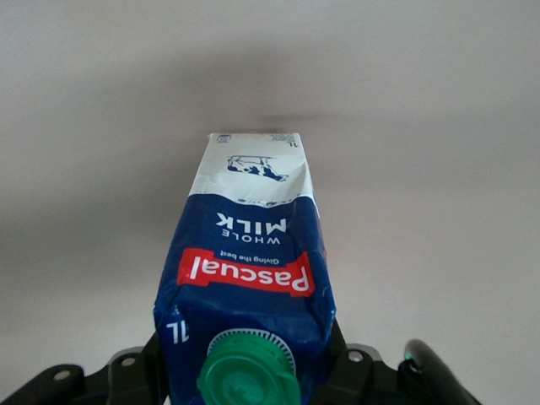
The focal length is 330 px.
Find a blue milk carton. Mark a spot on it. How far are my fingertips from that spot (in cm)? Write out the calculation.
Where the fingertips would meet: pixel (250, 322), depth ≈ 16.4 cm
Blue milk carton: pixel (245, 311), depth ≈ 11.0 cm
Ahead = object depth - fingertip depth = 11.0 - 16.4 = -5.4 cm
Right of the fingertips ≈ 0.2 cm
Down from the fingertips ≈ -2.3 cm
Distance = √(ahead² + right² + down²) = √((-5.4)² + 0.2² + (-2.3)²) = 5.9 cm
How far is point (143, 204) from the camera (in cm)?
36.5
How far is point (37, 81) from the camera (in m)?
0.301
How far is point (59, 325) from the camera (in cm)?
47.1
